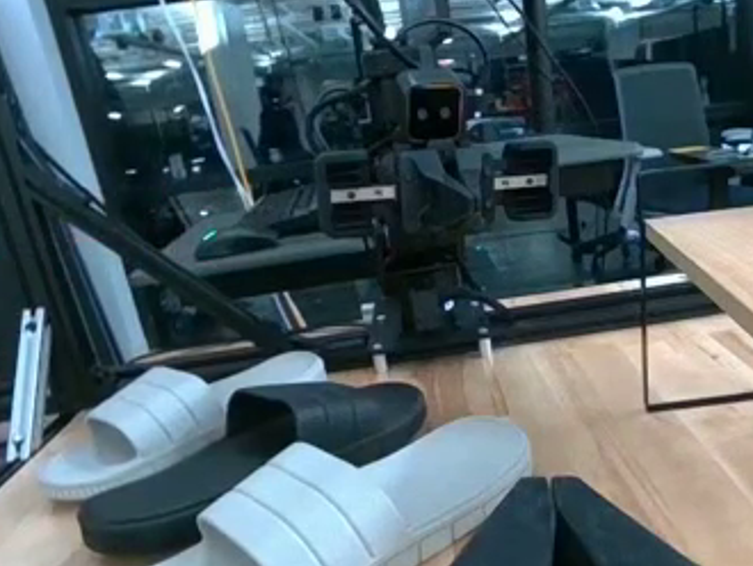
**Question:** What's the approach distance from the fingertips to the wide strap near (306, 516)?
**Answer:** Around 23.2 cm

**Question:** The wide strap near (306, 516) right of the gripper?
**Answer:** No

